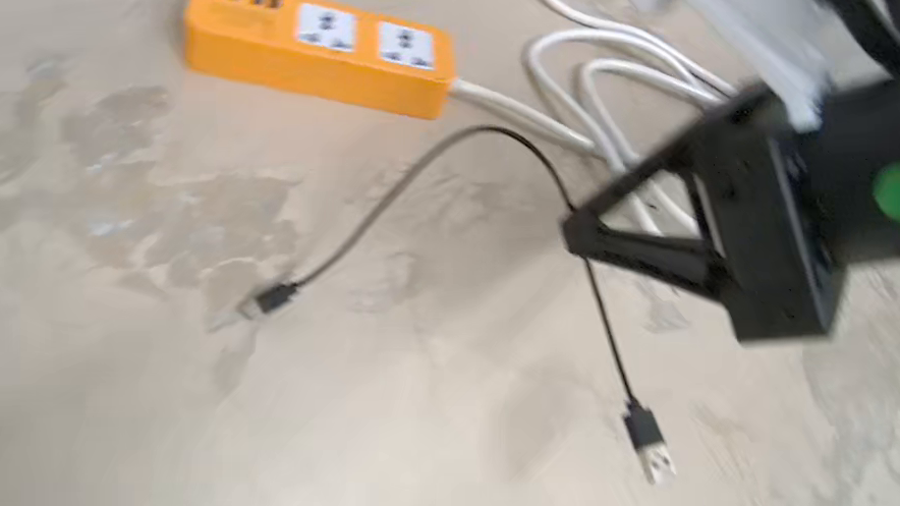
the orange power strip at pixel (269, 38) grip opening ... 5.5 centimetres.
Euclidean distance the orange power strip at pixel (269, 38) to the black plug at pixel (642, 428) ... 27.9 centimetres.
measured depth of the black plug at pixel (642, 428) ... 34.4 centimetres.
